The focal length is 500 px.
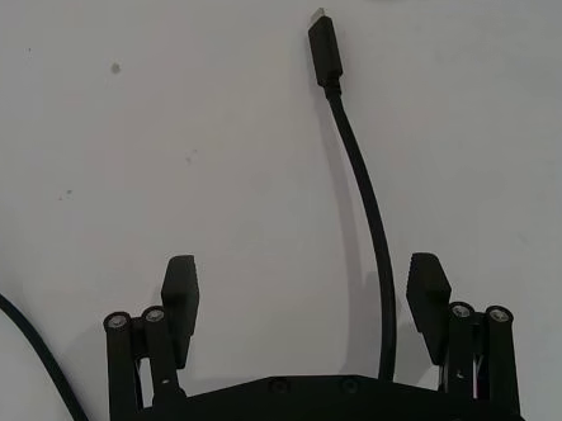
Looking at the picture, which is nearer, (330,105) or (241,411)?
(241,411)

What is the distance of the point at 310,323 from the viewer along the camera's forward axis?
0.19 meters

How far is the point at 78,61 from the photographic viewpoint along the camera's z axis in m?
0.24

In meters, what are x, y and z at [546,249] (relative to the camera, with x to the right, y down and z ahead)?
(0.098, 0.014, 0.182)

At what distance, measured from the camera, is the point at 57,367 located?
19.6cm

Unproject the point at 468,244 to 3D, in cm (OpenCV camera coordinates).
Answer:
(7.0, 1.3, 18.6)

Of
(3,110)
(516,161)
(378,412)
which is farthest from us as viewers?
(3,110)

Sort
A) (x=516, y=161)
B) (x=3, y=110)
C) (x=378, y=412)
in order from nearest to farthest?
(x=378, y=412), (x=516, y=161), (x=3, y=110)

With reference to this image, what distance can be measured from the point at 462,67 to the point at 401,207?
0.07 metres

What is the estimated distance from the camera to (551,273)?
7.09 inches

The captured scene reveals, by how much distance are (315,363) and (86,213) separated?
0.375 ft

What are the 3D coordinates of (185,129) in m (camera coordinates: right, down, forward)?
(-0.041, -0.035, 0.217)

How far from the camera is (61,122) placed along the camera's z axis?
0.23 metres

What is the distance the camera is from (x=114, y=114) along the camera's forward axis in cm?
22.5

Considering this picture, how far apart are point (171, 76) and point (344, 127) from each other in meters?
0.08

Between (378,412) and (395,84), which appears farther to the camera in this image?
(395,84)

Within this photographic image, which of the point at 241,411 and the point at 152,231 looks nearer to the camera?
the point at 241,411

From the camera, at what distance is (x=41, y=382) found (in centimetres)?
19.7

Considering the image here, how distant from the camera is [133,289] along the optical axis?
200 millimetres

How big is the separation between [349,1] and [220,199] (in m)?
0.11

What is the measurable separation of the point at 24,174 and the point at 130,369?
0.443 feet

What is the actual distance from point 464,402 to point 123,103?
187 mm

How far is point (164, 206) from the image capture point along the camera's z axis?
209 millimetres
